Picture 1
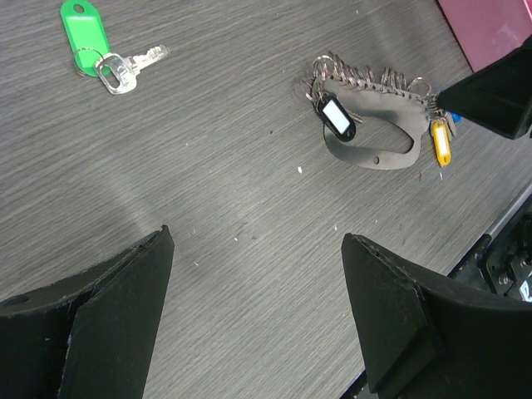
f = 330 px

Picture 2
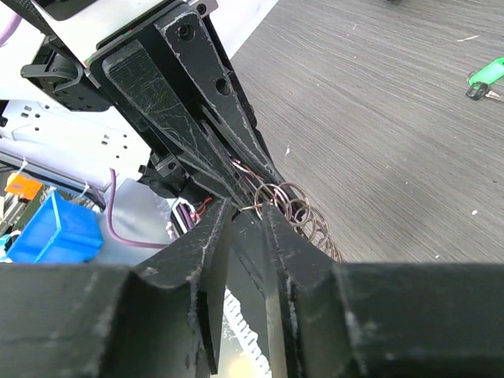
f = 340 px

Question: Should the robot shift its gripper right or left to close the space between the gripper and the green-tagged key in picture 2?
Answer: Right.

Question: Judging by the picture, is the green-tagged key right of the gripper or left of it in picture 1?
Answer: Left.

